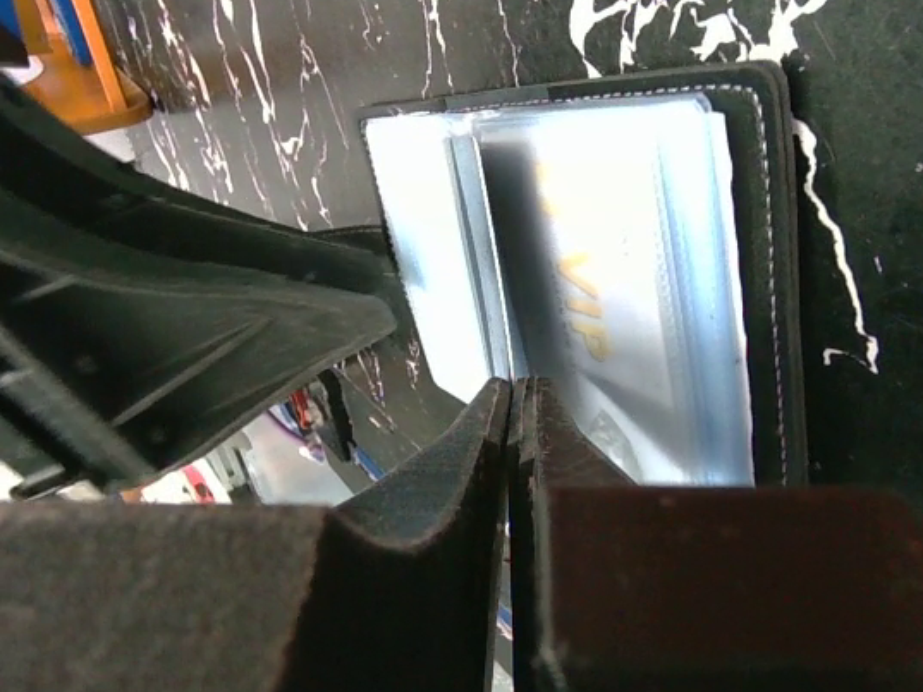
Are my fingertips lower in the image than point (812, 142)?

Yes.

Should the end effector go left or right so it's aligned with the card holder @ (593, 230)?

Right.

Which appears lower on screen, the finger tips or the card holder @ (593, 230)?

The finger tips.

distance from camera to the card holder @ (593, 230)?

14.2cm.

